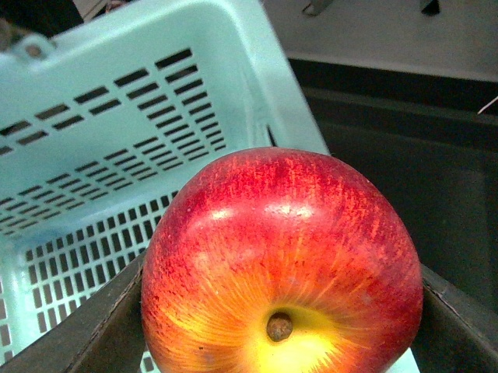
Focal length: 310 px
**Question:** Estimate the distance from the fingertips to the red apple at 282,266. Roughly is fine.
**Answer:** 40 mm.

